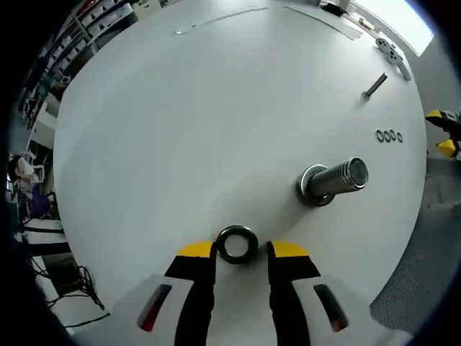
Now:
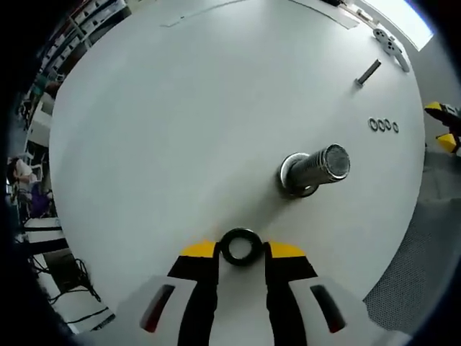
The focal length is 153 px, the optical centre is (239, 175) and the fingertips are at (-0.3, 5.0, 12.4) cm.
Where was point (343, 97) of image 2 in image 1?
[350, 109]
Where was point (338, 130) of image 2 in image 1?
[347, 142]
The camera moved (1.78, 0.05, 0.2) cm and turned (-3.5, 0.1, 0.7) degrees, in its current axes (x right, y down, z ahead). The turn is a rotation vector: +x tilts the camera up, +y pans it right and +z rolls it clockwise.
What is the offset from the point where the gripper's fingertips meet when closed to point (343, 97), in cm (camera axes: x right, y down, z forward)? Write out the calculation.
Same point in image 1: (350, 109)
Lens distortion: too large to triangulate
Depth ≈ 14.3 cm
Right of the camera ≈ 13.3 cm
Down from the camera ≈ -9.9 cm
From the fingertips = (right, down, depth) - fingertips = (13.3, -9.9, 14.3) - (-0.3, 5.0, 12.4) = (13.6, -14.9, 1.9) cm
Would closing now pinch that exact spot? no
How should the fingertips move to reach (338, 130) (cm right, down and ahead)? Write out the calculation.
Same point in image 1: (347, 142)
Lens distortion: too large to triangulate
Depth ≈ 13.7 cm
Right of the camera ≈ 10.8 cm
Down from the camera ≈ -4.9 cm
From the fingertips = (right, down, depth) - fingertips = (10.8, -4.9, 13.7) - (-0.3, 5.0, 12.4) = (11.1, -9.9, 1.3) cm
Would closing now pinch that exact spot? no
